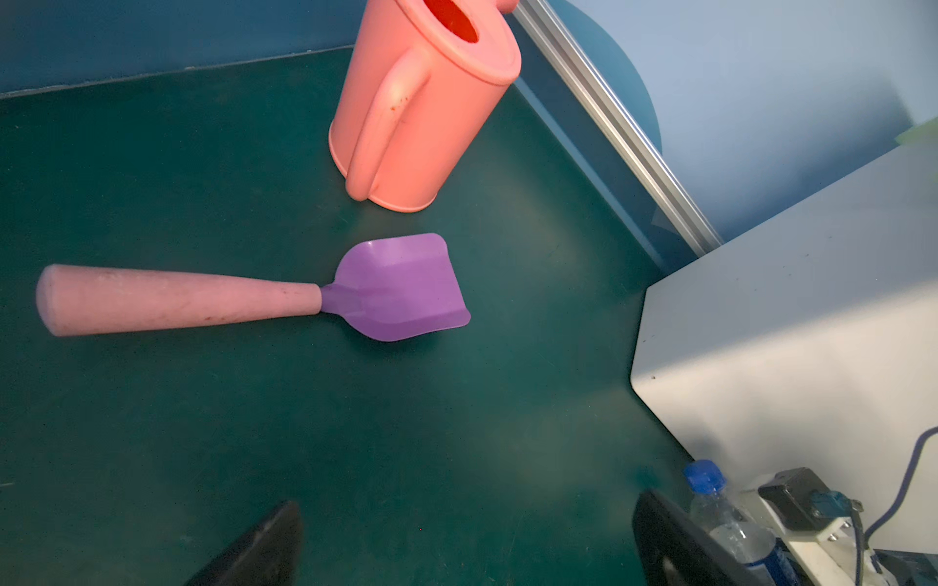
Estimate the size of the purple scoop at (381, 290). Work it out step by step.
Real size ≈ 9.3 cm
Edge pixels: (322, 304), (455, 275)
Apparent size = √((455 − 322)² + (304 − 275)²) = 136 px
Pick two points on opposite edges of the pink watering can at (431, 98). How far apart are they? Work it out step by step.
Real size ≈ 9.3 cm
Edge pixels: (347, 73), (488, 115)
Apparent size = √((488 − 347)² + (115 − 73)²) = 147 px
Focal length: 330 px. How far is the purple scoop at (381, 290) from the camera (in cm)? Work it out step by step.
Depth = focal length × real size ÷ apparent size = 330 × 9.3 ÷ 136 = 22.6 cm
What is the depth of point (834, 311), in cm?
23.1
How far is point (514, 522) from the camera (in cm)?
22.0
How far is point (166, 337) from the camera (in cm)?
15.5
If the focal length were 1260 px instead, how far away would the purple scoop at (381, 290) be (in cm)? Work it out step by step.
Depth = focal length × real size ÷ apparent size = 1260 × 9.3 ÷ 136 = 86.2 cm
